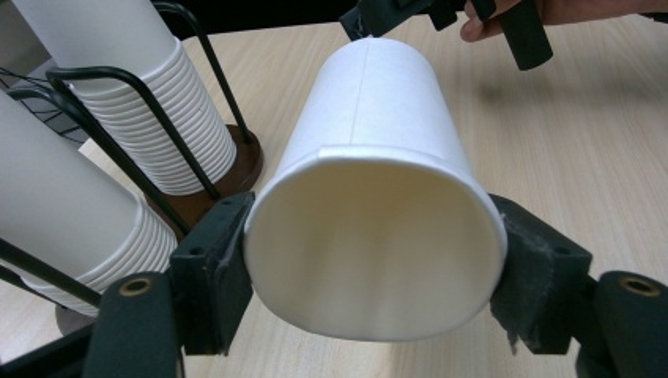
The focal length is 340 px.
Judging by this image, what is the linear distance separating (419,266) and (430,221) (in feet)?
0.041

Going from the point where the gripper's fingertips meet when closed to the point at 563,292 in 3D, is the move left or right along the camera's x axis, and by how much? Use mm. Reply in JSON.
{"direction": "right", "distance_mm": 35}

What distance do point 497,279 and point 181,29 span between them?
0.863 m

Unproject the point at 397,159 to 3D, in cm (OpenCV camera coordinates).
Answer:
(1.2, -0.6, 6.5)

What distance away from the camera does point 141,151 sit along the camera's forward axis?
0.238 m

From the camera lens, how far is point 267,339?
0.201m

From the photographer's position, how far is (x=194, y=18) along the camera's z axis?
0.228 m

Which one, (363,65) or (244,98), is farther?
(244,98)

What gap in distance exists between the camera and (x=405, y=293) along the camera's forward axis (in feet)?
0.276

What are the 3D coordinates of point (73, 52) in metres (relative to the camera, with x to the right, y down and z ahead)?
(-0.144, -0.075, 0.187)

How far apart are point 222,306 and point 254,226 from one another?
1.8 cm

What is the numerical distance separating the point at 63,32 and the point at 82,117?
54mm

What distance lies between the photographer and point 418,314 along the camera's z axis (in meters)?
0.085

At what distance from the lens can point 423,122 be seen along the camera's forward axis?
0.078 meters

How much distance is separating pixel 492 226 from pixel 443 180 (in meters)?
0.015

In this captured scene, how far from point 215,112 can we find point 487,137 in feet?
0.718

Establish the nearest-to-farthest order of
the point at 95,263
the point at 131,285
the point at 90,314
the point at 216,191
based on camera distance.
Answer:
the point at 131,285, the point at 95,263, the point at 90,314, the point at 216,191

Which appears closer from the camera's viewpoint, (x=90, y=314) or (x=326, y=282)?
(x=326, y=282)

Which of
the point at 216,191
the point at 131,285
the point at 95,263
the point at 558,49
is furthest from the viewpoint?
the point at 558,49

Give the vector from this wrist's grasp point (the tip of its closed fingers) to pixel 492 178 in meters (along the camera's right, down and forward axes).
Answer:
(0.106, -0.015, 0.135)

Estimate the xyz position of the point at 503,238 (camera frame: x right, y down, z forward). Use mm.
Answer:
(36, 11, 73)

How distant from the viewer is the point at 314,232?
7.9 centimetres

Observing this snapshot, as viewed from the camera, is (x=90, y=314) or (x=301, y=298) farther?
(x=90, y=314)

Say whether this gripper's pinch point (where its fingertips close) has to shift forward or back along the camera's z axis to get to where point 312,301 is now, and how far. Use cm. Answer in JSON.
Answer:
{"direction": "back", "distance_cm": 2.7}

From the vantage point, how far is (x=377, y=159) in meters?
0.065

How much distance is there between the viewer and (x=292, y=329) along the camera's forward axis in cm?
20.2

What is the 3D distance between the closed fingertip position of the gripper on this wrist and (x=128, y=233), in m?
0.155
